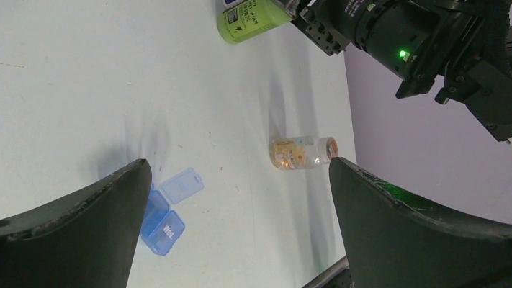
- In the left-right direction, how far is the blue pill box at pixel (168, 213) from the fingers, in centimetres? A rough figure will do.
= 7 to the left
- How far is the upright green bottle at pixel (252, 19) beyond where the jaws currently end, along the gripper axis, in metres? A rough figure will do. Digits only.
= 0.27
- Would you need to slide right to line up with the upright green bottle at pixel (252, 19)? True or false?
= True
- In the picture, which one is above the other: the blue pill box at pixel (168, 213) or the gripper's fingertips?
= The gripper's fingertips
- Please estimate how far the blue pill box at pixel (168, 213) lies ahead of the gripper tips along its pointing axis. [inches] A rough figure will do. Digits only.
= 2
